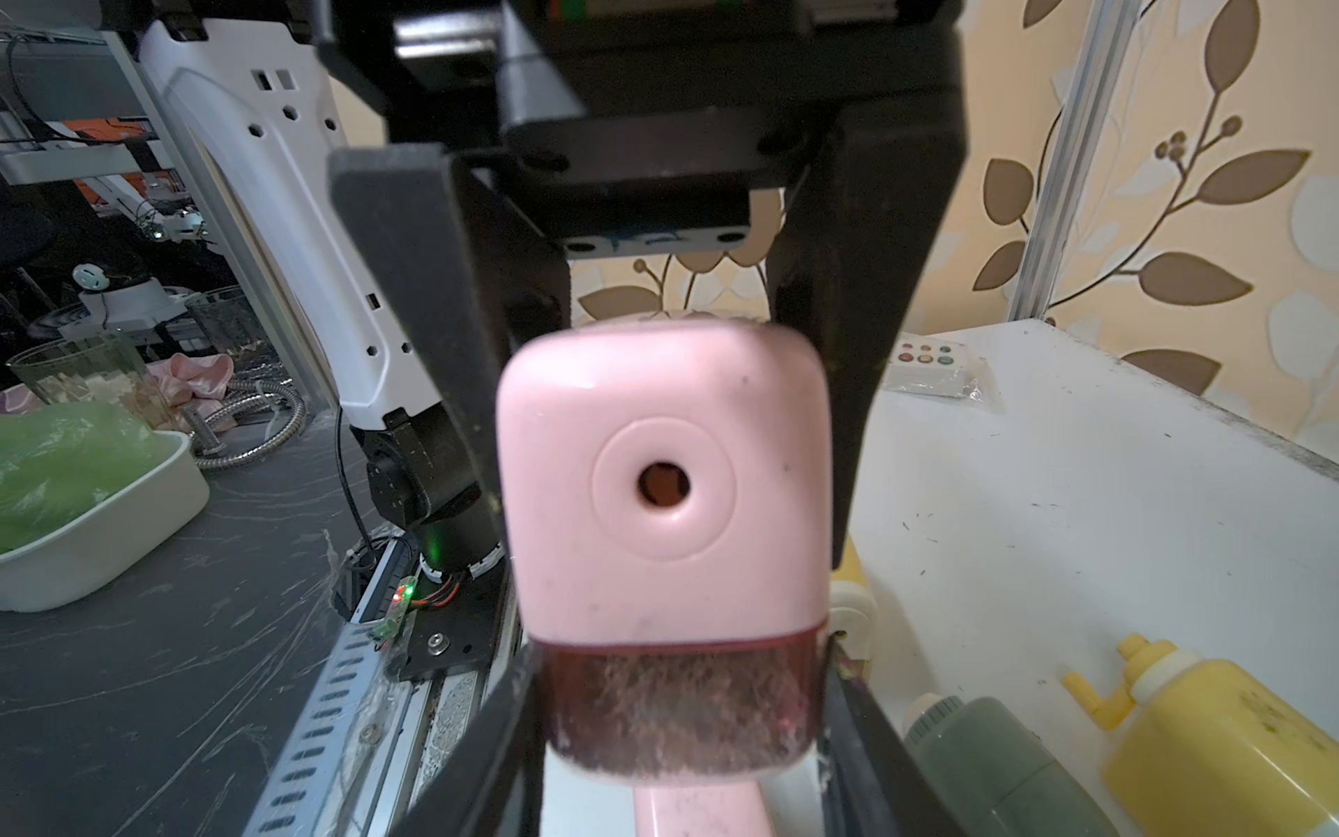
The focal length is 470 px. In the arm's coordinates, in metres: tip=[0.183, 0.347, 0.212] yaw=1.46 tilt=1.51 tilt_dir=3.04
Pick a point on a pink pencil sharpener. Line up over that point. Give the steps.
Pink pencil sharpener: pixel (667, 443)
Spot straight below the gripper: (684, 678)
Gap right in the picture ≈ 0.002 m
Gap up in the picture ≈ 0.000 m
Picture right, in the arm's axes = (cos(yaw), sin(yaw)) = (cos(1.46), sin(1.46)) = (0.111, 0.994)
Picture up, in the arm's axes = (-sin(yaw), cos(yaw)) = (-0.994, 0.111)
Move = gap right × picture right + gap up × picture up = 0.002 × (0.111, 0.994) + 0.000 × (-0.994, 0.111) = (0.000, 0.002) m
New position = tip + move = (0.183, 0.347) + (0.000, 0.002) = (0.183, 0.349) m
Length of the move = √(0.000² + 0.002²) = 0.002 m
Lined up before moving (within 0.02 m)? 0.002 < 0.02, so yes
